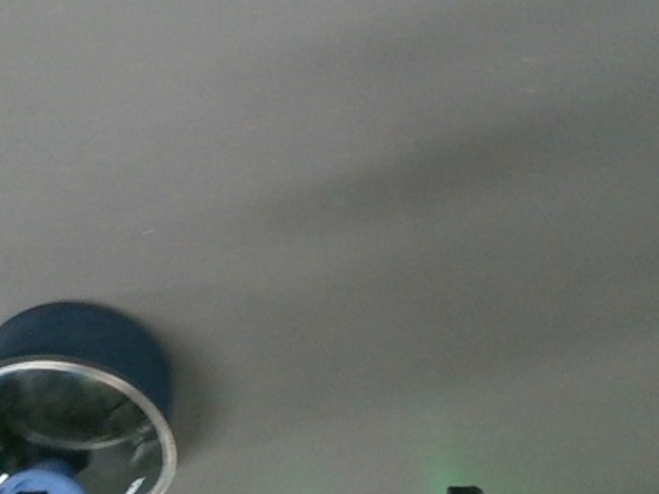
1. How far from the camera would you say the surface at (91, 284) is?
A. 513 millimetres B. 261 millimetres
A
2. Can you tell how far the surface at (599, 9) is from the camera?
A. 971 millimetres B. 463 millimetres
B
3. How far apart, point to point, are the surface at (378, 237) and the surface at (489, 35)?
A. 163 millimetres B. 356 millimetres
A
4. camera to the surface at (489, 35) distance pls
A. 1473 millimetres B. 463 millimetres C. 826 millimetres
B
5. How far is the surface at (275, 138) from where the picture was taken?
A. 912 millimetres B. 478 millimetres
B
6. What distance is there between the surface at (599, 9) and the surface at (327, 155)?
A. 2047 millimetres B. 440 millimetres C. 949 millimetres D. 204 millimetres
D
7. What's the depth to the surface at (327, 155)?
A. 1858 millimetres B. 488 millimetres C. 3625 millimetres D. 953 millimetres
B
